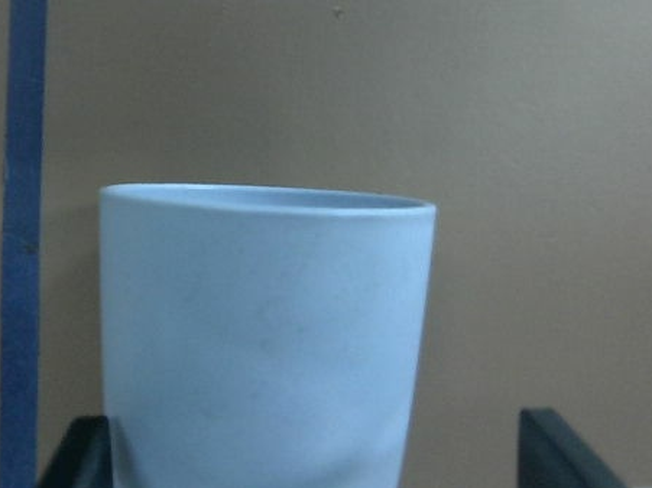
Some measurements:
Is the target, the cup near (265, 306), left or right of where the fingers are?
left
